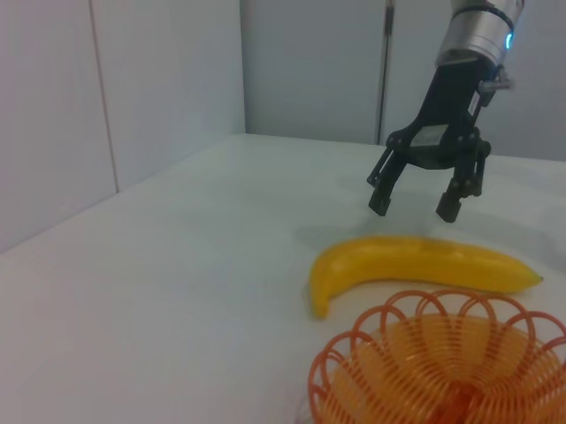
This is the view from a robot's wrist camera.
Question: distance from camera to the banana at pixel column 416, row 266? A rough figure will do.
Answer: 0.46 m

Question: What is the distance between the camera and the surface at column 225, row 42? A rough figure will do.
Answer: 0.89 m

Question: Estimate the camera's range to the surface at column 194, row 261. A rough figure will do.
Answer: 0.51 m

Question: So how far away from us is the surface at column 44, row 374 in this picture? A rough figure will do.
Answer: 0.36 m

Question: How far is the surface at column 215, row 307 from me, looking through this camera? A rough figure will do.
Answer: 0.44 m

